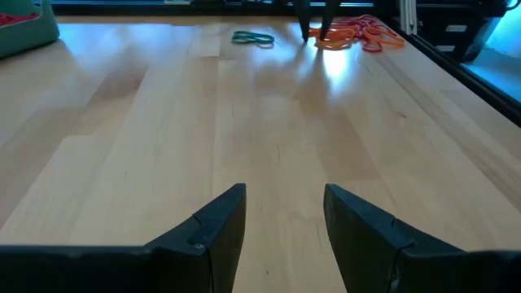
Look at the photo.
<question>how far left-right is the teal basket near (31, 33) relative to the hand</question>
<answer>33.0 centimeters to the left, roughly.</answer>
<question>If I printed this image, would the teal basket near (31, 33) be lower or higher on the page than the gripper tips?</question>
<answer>In the image, the teal basket near (31, 33) appears higher than the gripper tips.</answer>
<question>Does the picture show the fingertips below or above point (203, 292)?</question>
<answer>The fingertips appear above point (203, 292) in the picture.</answer>
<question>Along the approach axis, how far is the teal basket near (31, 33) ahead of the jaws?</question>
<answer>About 29.4 centimeters.</answer>
